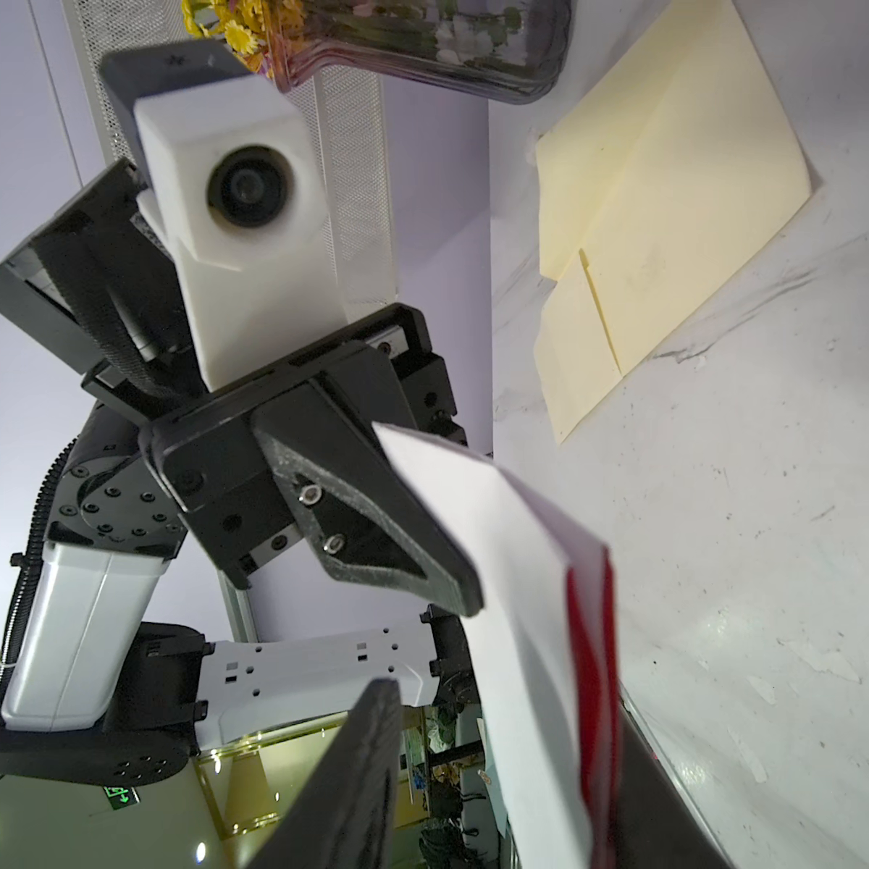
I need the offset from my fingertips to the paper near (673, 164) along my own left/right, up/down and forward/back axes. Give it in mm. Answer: 107 right, 87 up, 246 forward
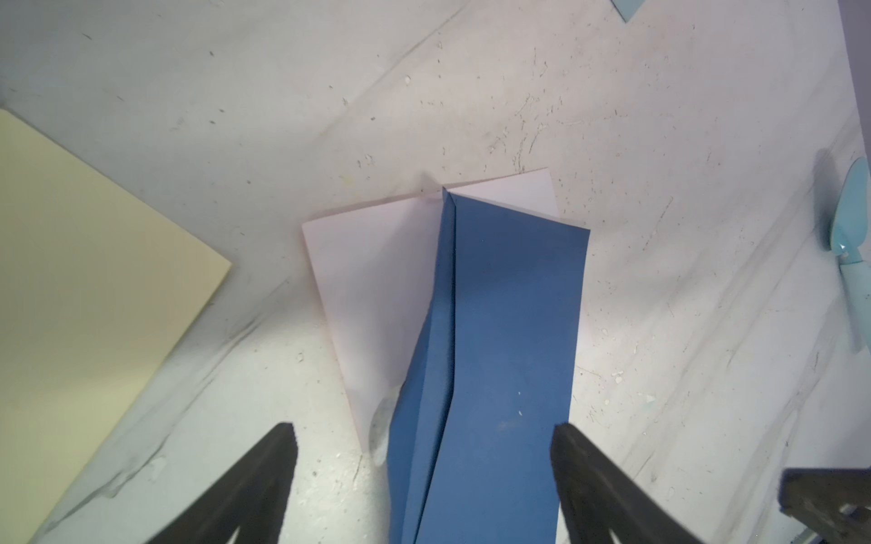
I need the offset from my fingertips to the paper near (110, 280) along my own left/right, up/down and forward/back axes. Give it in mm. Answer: 148 left, 19 up, 62 forward
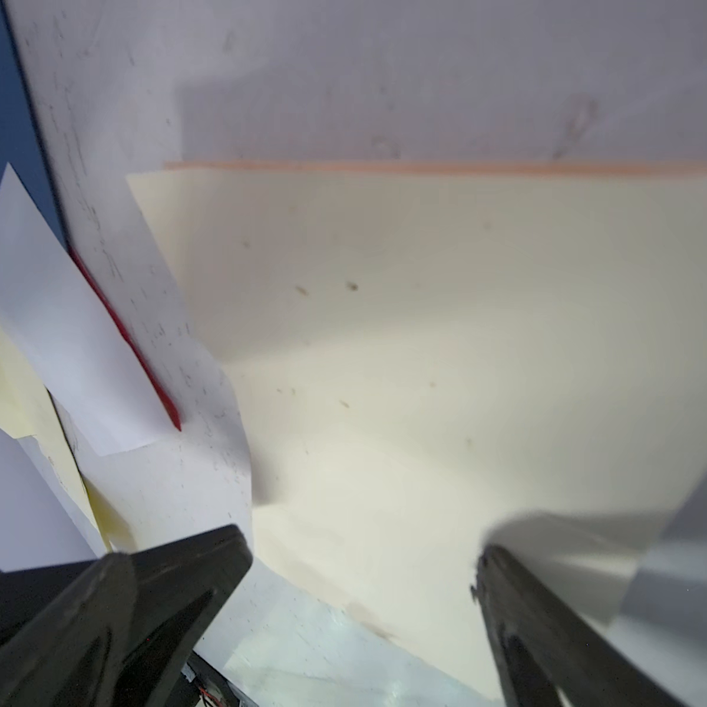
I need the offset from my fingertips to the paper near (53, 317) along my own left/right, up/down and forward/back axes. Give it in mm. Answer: 136 left, 4 up, 136 forward
